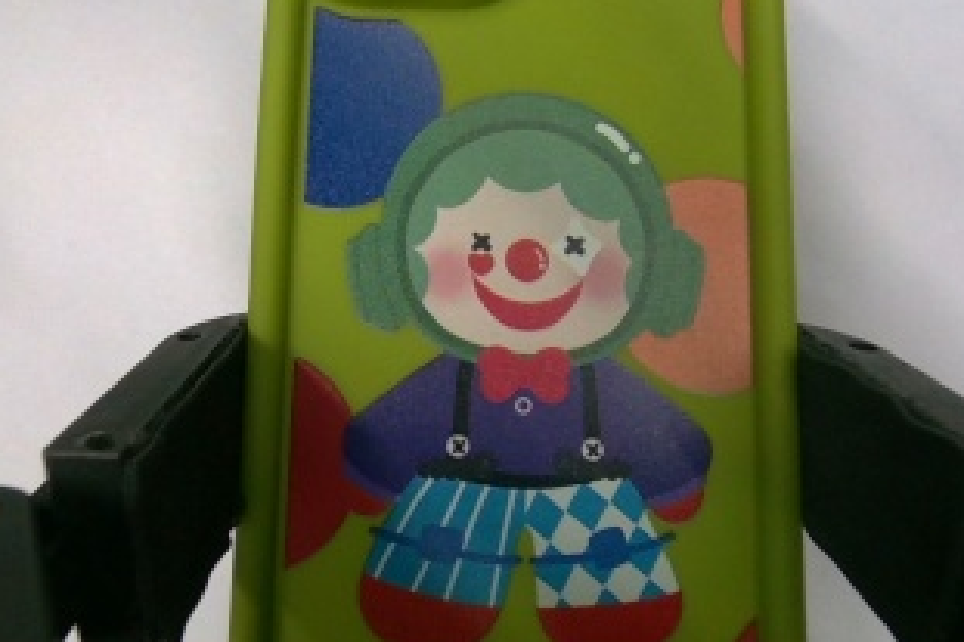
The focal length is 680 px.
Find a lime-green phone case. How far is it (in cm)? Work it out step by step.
Pixel: (522, 441)
Opposite edges: (252, 303), (791, 303)
Apparent span = 791 − 252 = 539 px
Physical span ≈ 6.5 cm
Distance from the camera = focal length × physical span / apparent span = 680 × 6.5 / 539 = 8.2 cm
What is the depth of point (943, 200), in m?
0.137
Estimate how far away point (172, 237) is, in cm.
14.7
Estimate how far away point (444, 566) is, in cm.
7.7
